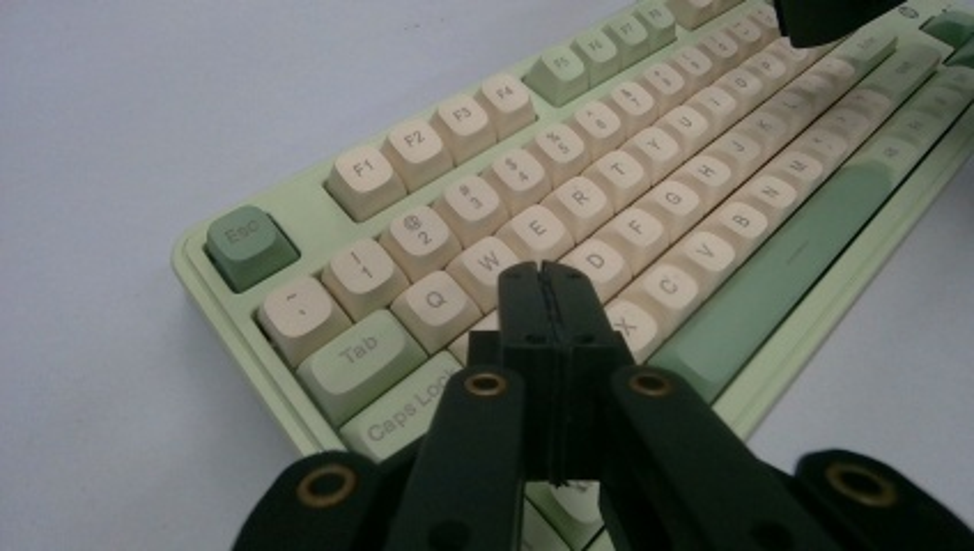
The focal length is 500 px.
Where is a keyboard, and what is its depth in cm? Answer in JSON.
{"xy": [688, 157], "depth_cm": 17.4}
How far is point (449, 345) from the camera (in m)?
0.129
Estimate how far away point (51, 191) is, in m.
0.185
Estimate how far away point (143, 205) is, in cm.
18.4
